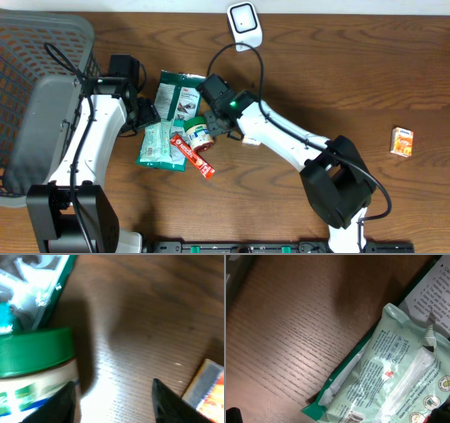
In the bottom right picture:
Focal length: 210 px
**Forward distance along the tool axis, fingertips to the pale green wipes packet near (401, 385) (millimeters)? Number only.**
64

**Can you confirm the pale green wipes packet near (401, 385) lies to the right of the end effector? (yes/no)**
Yes.

